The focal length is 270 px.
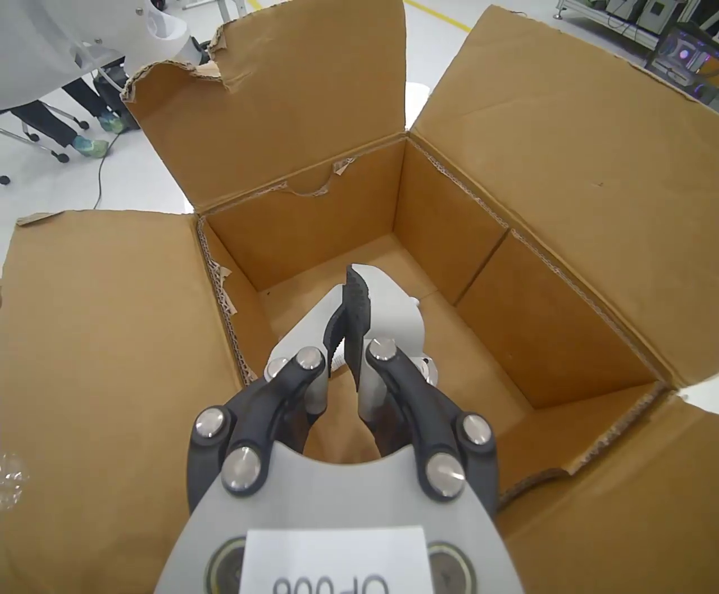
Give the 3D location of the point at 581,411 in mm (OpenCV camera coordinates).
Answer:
(180, 95, 196)

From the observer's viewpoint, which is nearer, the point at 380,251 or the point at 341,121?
the point at 341,121

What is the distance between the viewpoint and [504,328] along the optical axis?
0.895 ft

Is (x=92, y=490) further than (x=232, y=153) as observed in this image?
No

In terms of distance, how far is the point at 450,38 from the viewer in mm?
2083

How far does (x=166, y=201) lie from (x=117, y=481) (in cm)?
159.7

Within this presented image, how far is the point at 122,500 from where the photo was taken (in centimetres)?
10.8

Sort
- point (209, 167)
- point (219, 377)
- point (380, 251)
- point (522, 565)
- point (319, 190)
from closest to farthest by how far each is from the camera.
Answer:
point (522, 565) < point (219, 377) < point (209, 167) < point (319, 190) < point (380, 251)

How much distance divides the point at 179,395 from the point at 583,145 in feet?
0.98

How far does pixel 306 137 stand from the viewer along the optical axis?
0.23 m

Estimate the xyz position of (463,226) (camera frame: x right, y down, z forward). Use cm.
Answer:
(11.2, -6.2, 26.4)

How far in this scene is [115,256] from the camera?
179 millimetres

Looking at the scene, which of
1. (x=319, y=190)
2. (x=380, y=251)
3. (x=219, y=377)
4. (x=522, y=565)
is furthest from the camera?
(x=380, y=251)

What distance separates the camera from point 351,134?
0.825 feet

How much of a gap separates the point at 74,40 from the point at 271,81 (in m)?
0.19

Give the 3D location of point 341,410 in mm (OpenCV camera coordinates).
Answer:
(-9, 135, 298)

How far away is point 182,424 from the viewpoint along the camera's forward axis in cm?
13.6

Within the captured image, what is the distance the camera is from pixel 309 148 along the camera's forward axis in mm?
243

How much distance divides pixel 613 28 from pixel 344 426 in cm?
362.4

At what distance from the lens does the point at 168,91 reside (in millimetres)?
174

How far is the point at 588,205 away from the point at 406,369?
0.19 metres

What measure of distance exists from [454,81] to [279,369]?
287 mm

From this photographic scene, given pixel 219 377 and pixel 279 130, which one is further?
pixel 279 130
